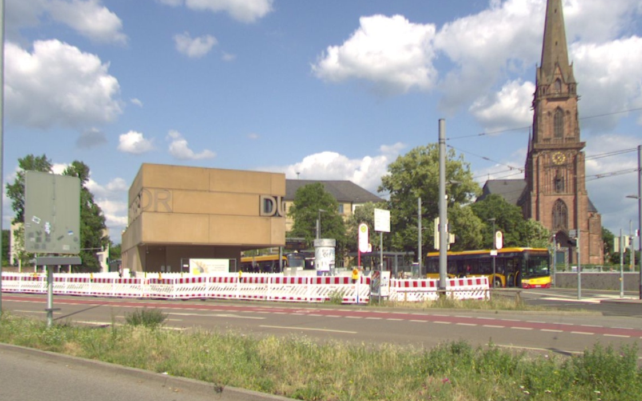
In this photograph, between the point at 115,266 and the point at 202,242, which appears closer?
the point at 202,242

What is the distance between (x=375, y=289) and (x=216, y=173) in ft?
62.6

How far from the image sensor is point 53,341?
9541 mm

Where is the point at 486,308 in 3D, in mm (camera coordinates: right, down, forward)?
(5607, 3574, 19177)

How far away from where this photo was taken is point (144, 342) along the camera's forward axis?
9.86 metres

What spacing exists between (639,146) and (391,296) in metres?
15.0

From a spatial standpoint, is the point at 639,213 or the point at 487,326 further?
the point at 639,213

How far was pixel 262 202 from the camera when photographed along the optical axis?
37394 mm

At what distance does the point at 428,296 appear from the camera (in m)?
24.9

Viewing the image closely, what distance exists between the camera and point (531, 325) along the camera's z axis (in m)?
14.2

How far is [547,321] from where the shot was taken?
15395 millimetres

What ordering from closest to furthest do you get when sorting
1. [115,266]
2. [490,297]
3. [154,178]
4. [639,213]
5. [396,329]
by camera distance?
[396,329], [490,297], [639,213], [154,178], [115,266]

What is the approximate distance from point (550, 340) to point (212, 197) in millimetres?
27511

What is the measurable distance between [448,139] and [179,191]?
18.9 meters

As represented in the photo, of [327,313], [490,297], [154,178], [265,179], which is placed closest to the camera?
[327,313]

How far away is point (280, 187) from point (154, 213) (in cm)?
818

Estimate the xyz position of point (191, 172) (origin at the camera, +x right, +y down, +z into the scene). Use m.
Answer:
(-8.08, -1.66, 35.82)

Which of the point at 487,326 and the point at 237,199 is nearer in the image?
the point at 487,326

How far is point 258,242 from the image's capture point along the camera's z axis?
37.0 metres

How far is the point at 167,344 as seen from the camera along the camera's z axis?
966 cm

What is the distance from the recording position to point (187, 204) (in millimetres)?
35475

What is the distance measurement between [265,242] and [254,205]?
244 centimetres

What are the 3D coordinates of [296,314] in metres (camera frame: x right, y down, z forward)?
(-0.79, 3.50, 17.72)
